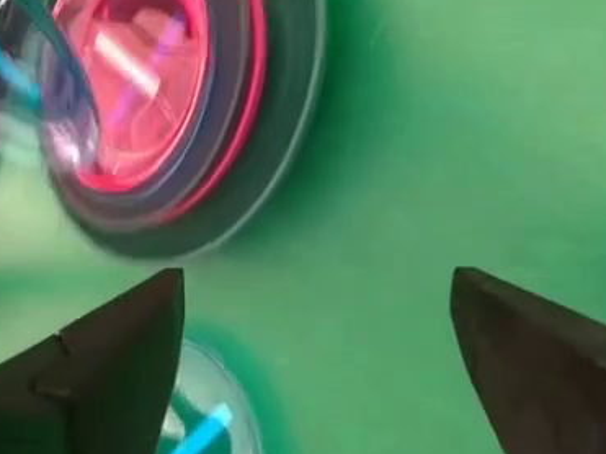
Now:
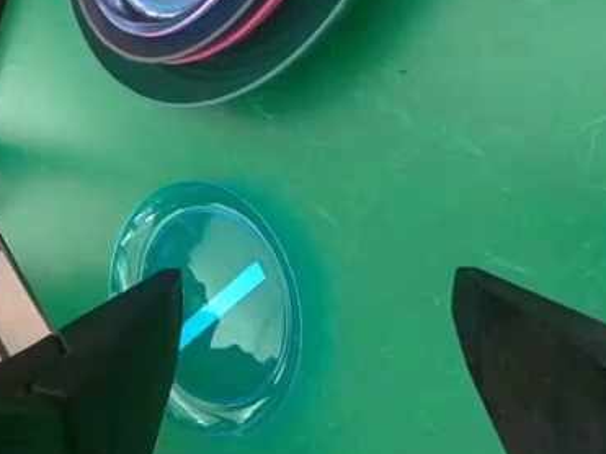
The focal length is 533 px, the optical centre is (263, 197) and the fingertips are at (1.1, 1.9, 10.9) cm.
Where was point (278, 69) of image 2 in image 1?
[237, 226]
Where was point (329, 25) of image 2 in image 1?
[279, 178]
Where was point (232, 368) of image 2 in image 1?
out of view
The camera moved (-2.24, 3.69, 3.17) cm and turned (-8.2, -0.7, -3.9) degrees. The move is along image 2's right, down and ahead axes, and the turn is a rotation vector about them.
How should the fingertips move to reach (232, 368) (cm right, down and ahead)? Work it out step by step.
Same point in image 1: out of view, so can't triangulate
Estimated depth ~ 32.0 cm
Right of the camera = (x - centre x) * depth / focal length = (232 - 263) * 32.0 / 533 = -1.9 cm
Down from the camera = (y - centre y) * depth / focal length = (368 - 197) * 32.0 / 533 = 10.3 cm
Offset = (right, down, depth) - fingertips = (-1.9, 10.3, 32.0) - (1.1, 1.9, 10.9) = (-3.0, 8.4, 21.1) cm
Would closing now pinch that exact spot? no
